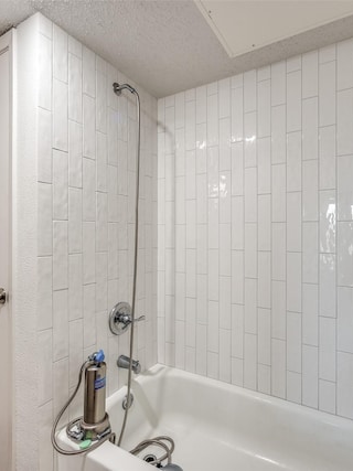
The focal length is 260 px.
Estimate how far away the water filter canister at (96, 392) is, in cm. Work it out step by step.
Endpoints: (95, 352), (95, 425)
Real size ~ 29.6 cm
Apparent size = 425 - 352 = 73 px
Depth = focal length * real size / apparent size = 260 * 29.6 / 73 = 105.4 cm
